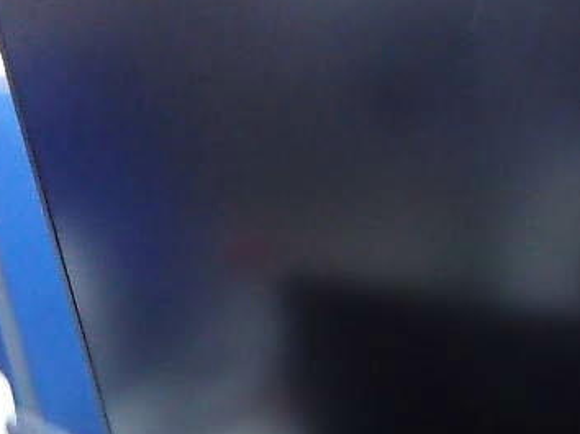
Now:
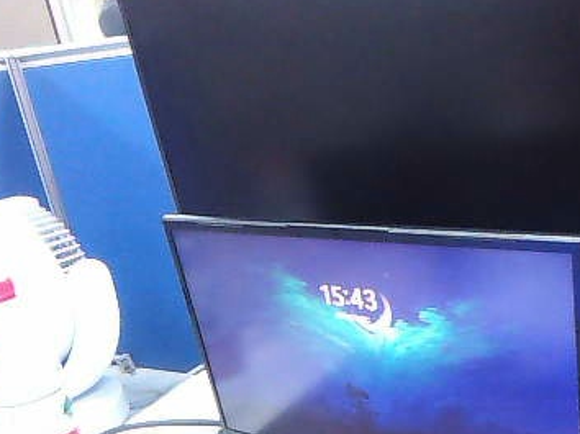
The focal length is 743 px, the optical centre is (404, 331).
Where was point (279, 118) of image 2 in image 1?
[209, 260]
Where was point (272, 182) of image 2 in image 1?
[199, 341]
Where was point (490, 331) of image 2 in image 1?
out of view
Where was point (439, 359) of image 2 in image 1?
out of view
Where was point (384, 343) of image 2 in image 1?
out of view
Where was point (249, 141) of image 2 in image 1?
[169, 280]
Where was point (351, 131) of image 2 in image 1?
[310, 306]
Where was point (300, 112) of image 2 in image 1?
[238, 259]
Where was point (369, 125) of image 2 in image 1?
[338, 304]
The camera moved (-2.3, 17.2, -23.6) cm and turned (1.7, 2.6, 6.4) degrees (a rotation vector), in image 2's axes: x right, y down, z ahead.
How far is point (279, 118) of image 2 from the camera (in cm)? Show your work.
Same point in image 1: (209, 260)
Lens distortion: small
Corrected for the turn = (209, 260) rotated by (-1.7, -2.6, -6.4) degrees = (167, 306)
Shift in y = 306 − 118 = 188 px
Pixels from centre = 306 − 331 = -25 px
Depth = (focal length × move down − pixels from centre × move ahead) / shift = (743 × 17.2 − (-25) × (-23.6)) / 188 = (12779.6 − 590) / 188 = 12189.6 / 188 = 64.8 cm
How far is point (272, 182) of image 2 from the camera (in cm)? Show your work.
Same point in image 1: (199, 341)
Lens distortion: small
Corrected for the turn = (199, 341) rotated by (-1.7, -2.6, -6.4) degrees = (166, 388)
Shift in y = 388 − 182 = 206 px
Pixels from centre = 388 − 331 = 57 px
Depth = (focal length × move down − pixels from centre × move ahead) / shift = (743 × 17.2 − 57 × (-23.6)) / 206 = (12779.6 − (-1345.2)) / 206 = 14124.8 / 206 = 68.6 cm
